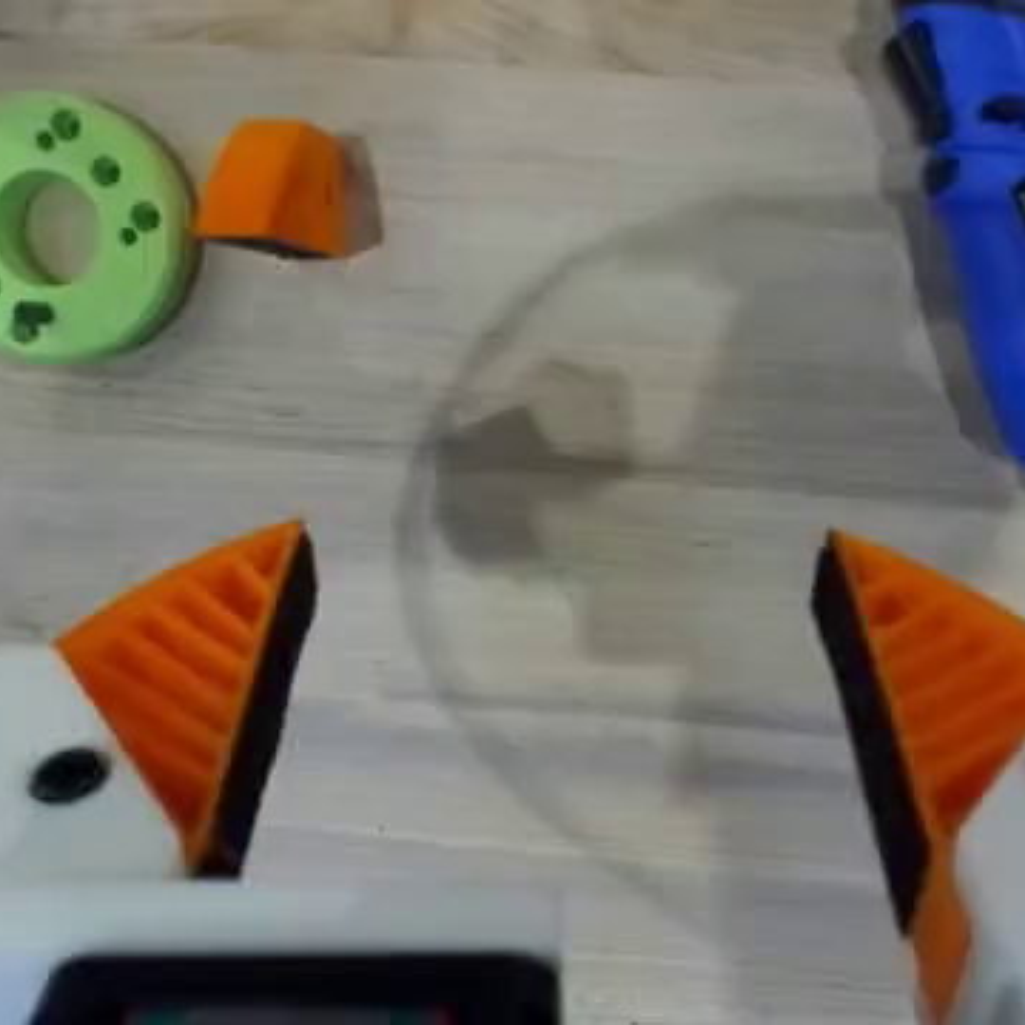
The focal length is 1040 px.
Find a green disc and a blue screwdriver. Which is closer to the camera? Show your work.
Green disc: at (35, 140), depth ≈ 34.4 cm
Blue screwdriver: at (978, 55), depth ≈ 30.9 cm
Compare the depths: 30.9 < 34.4
Closer to the camera: blue screwdriver
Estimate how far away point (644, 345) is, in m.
0.364
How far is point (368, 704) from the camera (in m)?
0.392
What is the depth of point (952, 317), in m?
0.357
